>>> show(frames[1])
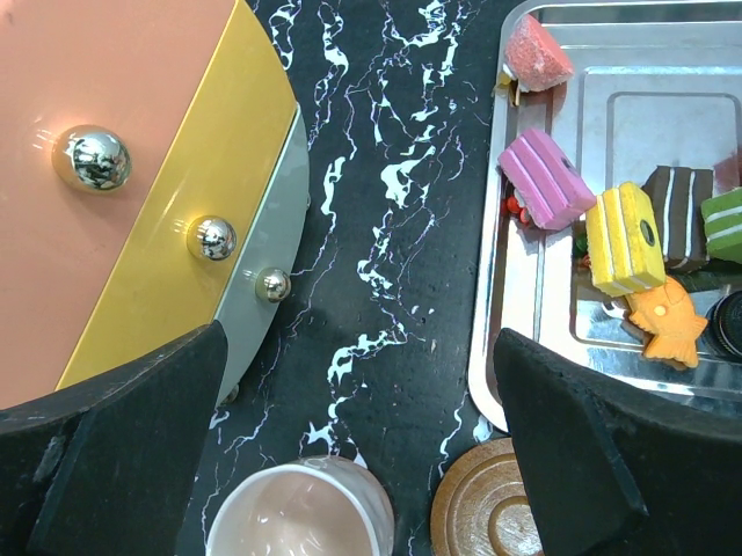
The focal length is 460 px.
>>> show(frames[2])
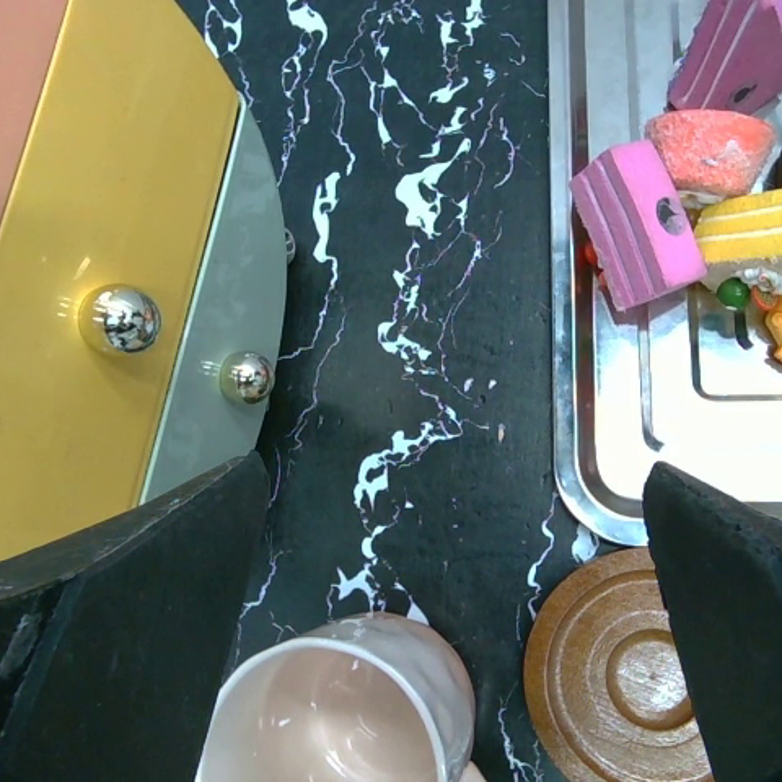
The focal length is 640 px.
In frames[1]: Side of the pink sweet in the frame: right.
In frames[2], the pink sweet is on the right.
